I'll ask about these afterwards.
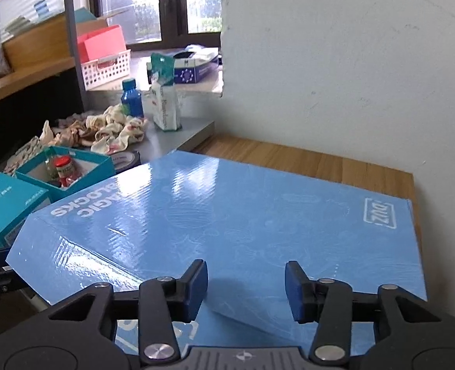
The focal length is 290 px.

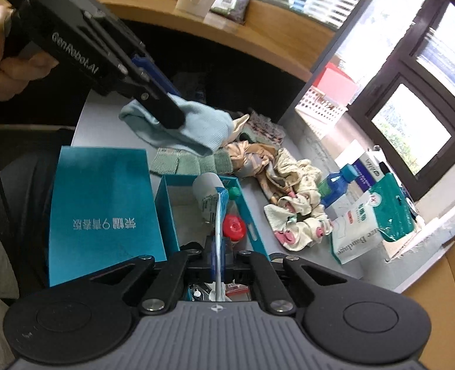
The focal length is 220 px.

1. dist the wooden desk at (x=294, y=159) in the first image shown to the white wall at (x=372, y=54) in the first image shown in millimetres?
roughly 229 mm
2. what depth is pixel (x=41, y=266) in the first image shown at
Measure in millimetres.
170 mm.
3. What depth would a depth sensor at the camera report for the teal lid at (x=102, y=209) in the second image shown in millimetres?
Around 144 mm.
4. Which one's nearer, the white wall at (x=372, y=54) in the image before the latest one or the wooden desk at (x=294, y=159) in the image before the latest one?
Going with the white wall.
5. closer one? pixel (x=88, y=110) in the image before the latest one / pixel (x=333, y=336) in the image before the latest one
Pixel (x=333, y=336) in the image before the latest one is closest.
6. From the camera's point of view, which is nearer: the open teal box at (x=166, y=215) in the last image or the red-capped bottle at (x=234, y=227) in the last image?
The open teal box is closer to the camera.
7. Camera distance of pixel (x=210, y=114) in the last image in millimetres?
Around 154 mm.
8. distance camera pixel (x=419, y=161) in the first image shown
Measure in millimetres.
Depth: 443 mm.
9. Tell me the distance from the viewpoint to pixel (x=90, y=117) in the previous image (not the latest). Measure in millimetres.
It's about 569 mm away.
